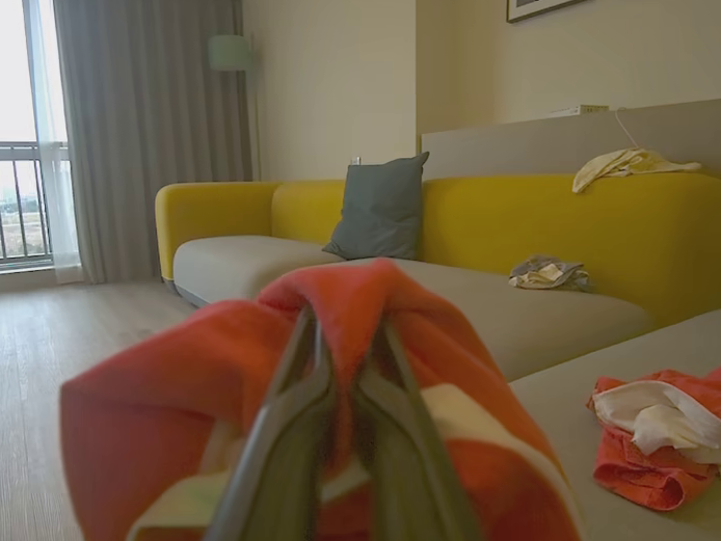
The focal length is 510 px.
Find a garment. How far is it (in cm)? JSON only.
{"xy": [691, 428], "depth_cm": 47.6}
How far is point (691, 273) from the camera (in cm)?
123.5
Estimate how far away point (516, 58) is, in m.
2.21
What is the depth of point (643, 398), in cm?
51.9
